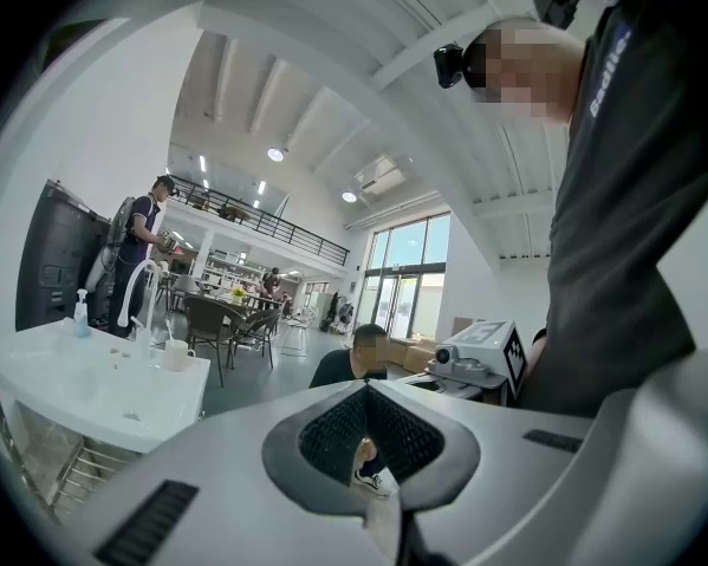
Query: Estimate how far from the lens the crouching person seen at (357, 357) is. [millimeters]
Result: 938
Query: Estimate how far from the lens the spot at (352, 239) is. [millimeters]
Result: 7892
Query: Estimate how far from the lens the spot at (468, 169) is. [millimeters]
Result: 1555
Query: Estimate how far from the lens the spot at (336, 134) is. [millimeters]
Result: 4530
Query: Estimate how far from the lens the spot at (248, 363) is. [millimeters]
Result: 1861
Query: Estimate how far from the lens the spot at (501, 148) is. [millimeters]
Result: 1150
